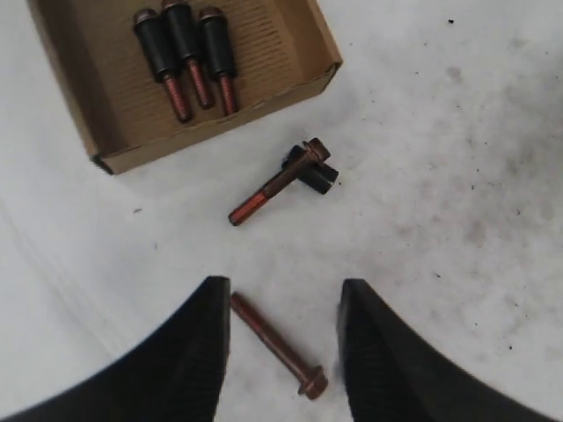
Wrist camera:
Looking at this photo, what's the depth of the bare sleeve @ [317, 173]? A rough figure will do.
27 cm
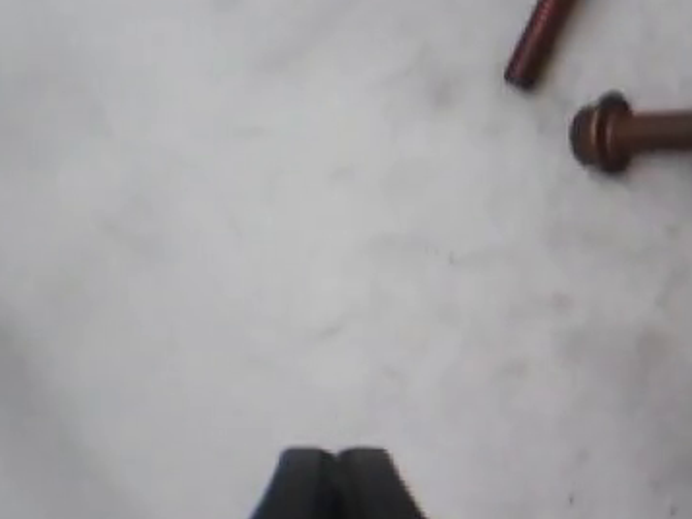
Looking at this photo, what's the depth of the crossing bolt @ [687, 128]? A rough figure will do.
22 cm
